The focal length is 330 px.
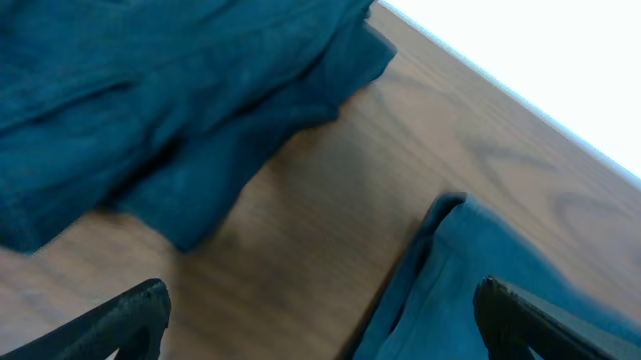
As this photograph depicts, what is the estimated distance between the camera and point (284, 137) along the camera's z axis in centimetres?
19.4

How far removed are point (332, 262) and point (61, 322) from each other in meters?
0.13

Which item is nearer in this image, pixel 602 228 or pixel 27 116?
pixel 27 116

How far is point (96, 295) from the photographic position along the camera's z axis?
14.8 cm

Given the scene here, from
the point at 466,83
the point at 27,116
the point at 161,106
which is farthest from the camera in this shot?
the point at 466,83

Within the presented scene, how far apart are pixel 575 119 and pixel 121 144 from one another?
15.39 inches

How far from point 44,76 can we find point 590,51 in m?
0.36

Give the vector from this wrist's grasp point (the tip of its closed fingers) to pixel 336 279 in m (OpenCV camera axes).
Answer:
(0.009, 0.025, 0.096)

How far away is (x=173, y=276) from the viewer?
162 millimetres

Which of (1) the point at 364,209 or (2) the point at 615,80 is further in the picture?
(2) the point at 615,80

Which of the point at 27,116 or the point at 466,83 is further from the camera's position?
the point at 466,83

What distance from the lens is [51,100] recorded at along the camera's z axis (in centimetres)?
9.8

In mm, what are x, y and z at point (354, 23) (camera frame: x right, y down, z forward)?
(21, -106, 219)

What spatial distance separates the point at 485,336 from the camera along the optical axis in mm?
91

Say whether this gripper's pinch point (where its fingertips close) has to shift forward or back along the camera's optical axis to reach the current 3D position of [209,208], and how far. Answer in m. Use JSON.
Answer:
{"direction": "forward", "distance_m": 0.048}

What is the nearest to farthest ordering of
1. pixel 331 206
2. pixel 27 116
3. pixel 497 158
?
pixel 27 116 < pixel 331 206 < pixel 497 158

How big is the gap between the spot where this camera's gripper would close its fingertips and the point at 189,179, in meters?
0.08

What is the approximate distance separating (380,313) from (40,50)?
0.722 feet

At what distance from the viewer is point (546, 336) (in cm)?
6.7

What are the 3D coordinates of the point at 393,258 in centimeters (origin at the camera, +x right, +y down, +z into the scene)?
(4.5, 5.1, 20.9)

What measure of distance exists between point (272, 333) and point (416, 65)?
0.800 feet

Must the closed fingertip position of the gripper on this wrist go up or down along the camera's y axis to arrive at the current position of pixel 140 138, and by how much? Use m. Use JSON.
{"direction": "up", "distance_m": 0.048}

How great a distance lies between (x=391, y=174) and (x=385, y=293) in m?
0.08

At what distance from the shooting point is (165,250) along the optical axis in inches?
6.48

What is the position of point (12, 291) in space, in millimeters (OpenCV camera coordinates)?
(-133, 48, 138)

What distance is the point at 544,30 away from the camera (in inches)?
10.75

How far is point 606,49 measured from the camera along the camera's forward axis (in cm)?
26.6
